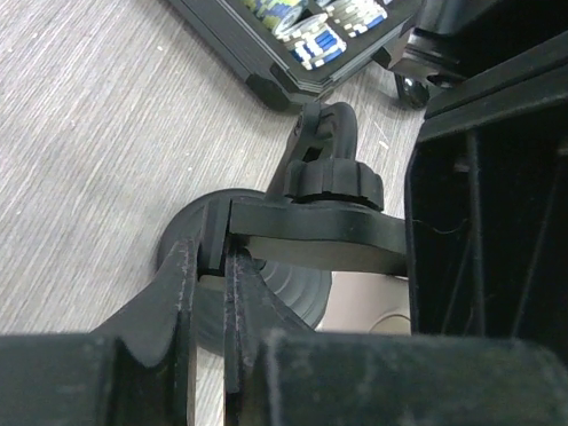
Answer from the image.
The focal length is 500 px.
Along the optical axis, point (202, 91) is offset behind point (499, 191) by 285mm.
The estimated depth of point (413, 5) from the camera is 415mm.
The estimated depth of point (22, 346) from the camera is 32mm.
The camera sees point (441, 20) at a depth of 92mm.
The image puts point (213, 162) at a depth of 353mm.
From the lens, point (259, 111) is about 383mm away.
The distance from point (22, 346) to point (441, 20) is 88mm.
